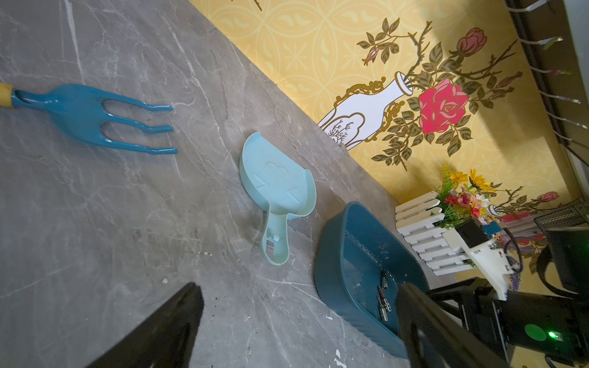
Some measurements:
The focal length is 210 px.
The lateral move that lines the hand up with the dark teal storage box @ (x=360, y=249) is 130 mm to the right.
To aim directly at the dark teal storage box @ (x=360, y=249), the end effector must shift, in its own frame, down.
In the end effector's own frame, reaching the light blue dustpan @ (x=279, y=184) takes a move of 28 mm to the left, 75 mm down and 240 mm forward.
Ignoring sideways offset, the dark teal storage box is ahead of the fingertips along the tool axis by 245 mm.
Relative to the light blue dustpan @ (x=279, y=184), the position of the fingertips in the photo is lower.
